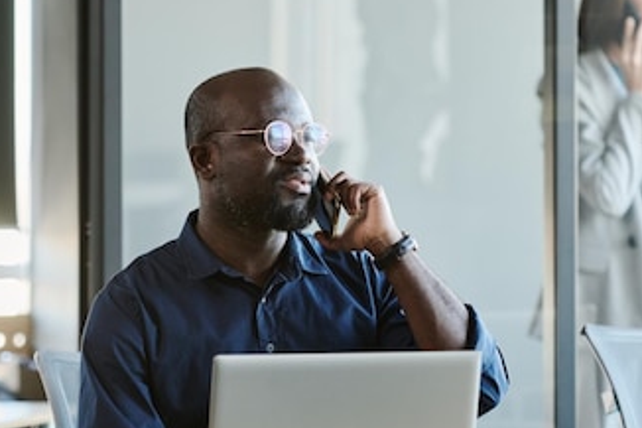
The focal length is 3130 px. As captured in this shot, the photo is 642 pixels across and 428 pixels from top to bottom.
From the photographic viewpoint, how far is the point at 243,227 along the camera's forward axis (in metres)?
5.29

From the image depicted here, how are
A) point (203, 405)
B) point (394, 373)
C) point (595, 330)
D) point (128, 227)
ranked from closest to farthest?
point (394, 373) < point (203, 405) < point (595, 330) < point (128, 227)

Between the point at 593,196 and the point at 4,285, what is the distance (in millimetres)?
5033

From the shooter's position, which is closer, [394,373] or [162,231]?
[394,373]

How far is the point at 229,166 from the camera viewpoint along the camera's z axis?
17.3 feet

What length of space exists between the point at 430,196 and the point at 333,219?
2605 mm

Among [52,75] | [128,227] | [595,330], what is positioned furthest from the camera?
[52,75]

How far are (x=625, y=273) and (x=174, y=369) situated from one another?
3.34m

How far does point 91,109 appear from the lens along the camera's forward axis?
757 centimetres

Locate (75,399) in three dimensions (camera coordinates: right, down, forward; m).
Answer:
(-0.46, 0.34, 5.81)

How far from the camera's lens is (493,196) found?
26.1 ft

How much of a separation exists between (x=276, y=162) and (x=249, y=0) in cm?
251

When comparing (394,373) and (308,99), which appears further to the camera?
(308,99)

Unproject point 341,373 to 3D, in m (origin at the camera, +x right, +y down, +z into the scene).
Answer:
(0.03, 0.22, 4.25)

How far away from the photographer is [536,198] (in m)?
7.97

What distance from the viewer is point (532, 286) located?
7.96 metres

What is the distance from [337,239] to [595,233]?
2.97 meters

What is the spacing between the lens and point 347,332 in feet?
17.6

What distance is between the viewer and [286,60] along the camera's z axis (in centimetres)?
775

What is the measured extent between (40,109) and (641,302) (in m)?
4.73

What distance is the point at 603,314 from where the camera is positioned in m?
8.21

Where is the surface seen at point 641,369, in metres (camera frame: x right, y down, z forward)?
(0.65, 0.32, 6.37)

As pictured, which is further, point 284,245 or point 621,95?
point 621,95
